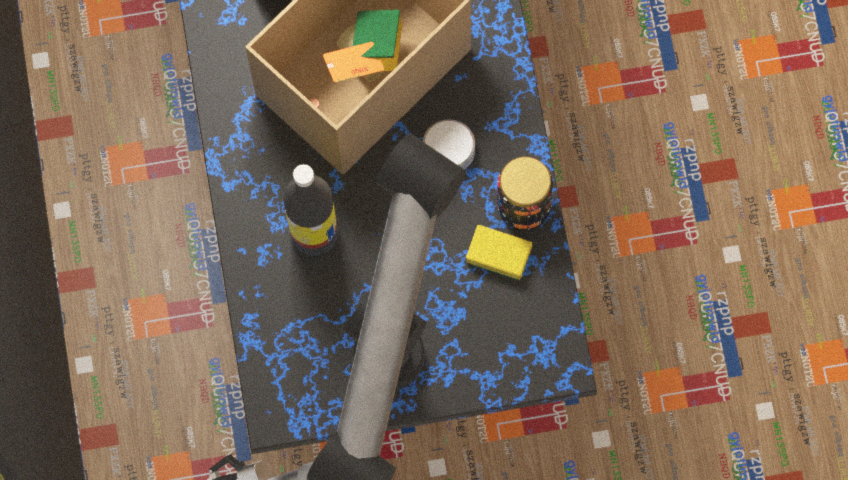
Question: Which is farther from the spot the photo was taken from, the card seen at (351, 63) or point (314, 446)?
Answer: point (314, 446)

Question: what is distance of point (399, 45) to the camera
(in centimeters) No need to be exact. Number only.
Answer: 477

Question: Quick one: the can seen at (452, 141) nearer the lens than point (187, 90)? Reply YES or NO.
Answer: YES.

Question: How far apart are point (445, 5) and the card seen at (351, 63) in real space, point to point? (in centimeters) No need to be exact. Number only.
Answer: 18

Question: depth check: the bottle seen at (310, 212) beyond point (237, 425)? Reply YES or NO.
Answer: NO.

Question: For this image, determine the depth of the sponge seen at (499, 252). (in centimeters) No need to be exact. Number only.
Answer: 472

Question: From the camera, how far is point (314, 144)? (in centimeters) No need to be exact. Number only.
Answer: 478

